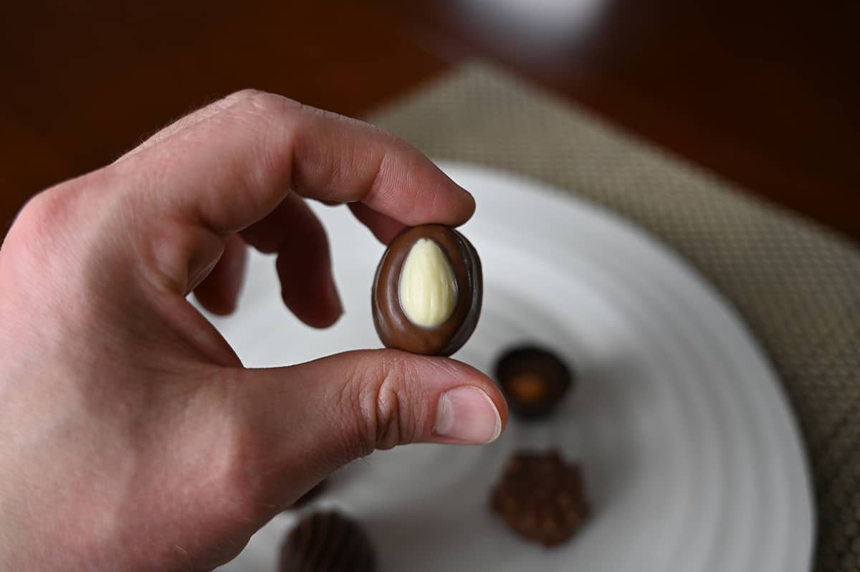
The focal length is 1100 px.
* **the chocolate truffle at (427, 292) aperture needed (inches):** 1.0
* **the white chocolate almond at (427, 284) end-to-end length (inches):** 0.8
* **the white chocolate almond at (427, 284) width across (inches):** 0.5
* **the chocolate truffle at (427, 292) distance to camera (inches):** 9.6
